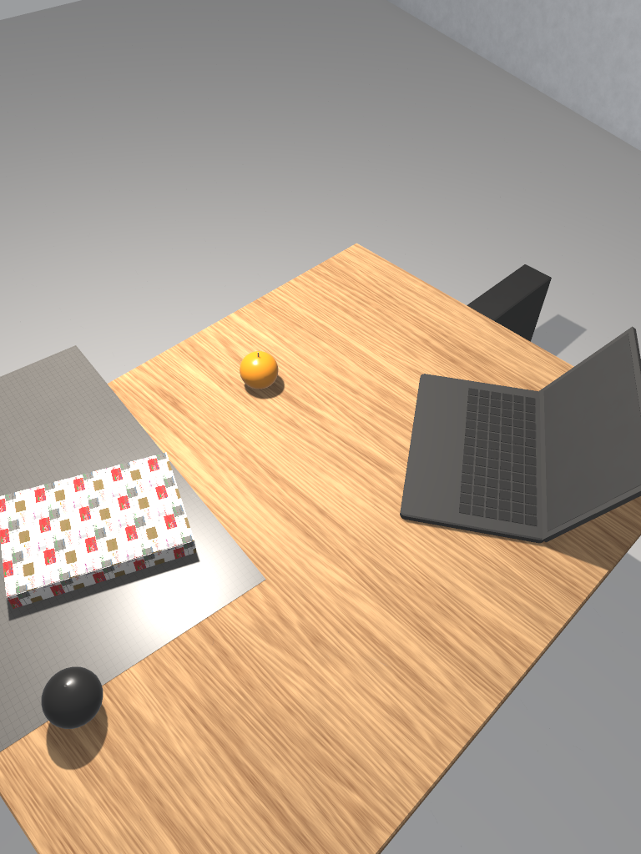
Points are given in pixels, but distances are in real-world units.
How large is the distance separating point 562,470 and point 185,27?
15.665 feet

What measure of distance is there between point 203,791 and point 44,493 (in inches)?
18.23

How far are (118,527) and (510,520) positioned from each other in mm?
553

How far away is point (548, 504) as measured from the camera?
1.019m

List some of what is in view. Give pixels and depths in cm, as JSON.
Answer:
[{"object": "book", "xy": [91, 529], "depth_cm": 96.0}, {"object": "laptop", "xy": [527, 449], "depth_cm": 110.4}]

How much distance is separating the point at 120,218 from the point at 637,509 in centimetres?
271.0

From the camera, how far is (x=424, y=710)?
2.751 ft

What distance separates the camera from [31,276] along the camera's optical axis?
2830 mm

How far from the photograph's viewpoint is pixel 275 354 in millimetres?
1256

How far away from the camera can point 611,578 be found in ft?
6.466

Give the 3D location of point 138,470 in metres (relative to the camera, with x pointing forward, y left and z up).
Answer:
(1.030, 0.267, -0.064)

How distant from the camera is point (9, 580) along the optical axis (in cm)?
90.3

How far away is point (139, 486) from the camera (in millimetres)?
1010

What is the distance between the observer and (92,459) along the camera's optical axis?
3.543ft

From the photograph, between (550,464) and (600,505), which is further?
(550,464)

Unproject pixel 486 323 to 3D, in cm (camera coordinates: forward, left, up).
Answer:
(133.1, -31.4, 19.7)

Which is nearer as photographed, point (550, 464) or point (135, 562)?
point (135, 562)

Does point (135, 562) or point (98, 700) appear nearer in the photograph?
point (98, 700)
